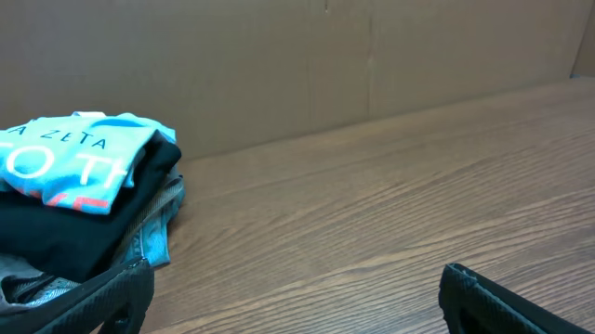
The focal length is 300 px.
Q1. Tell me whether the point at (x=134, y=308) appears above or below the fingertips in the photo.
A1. Below

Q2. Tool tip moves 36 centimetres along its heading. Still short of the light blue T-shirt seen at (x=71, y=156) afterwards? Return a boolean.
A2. False

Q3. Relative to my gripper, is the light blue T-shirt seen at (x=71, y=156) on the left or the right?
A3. Left

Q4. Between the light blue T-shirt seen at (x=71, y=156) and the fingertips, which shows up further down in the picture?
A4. The fingertips

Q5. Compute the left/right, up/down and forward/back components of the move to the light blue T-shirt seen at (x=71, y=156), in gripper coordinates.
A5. Left by 21.9 centimetres, then down by 4.4 centimetres, then forward by 19.2 centimetres

